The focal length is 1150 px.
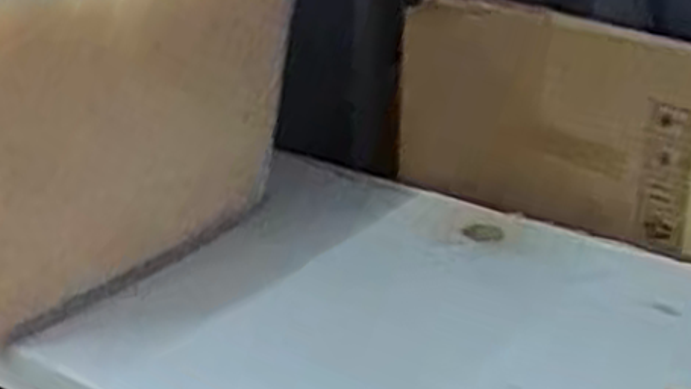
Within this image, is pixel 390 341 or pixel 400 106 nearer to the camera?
pixel 390 341

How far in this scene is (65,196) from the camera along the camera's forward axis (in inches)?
54.06

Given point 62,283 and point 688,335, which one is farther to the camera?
point 688,335

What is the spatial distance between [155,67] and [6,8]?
0.942 feet

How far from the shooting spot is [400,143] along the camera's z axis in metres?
2.07

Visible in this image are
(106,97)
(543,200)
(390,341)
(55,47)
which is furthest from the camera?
(543,200)

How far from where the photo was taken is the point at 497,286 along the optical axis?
1.67 m

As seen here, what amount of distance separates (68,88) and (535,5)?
2.467ft

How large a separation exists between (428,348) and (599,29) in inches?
19.64

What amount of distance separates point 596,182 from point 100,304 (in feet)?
2.47

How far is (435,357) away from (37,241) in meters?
0.52

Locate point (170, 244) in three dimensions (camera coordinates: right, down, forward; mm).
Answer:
(-236, 68, 1544)

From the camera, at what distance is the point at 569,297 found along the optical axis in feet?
5.39

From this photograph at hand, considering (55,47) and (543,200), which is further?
(543,200)

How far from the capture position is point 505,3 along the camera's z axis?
1707 millimetres

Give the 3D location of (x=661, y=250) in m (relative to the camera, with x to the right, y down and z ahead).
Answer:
(0.442, 0.078, 1.677)

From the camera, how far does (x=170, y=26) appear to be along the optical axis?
4.506 feet

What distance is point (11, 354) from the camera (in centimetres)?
126.7

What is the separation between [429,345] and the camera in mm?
1502

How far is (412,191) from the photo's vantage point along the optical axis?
179.2 cm

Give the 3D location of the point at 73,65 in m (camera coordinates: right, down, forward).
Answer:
(-0.294, -0.139, 1.225)

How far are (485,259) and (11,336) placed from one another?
0.72 m

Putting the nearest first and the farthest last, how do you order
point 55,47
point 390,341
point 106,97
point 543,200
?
point 55,47 < point 106,97 < point 390,341 < point 543,200
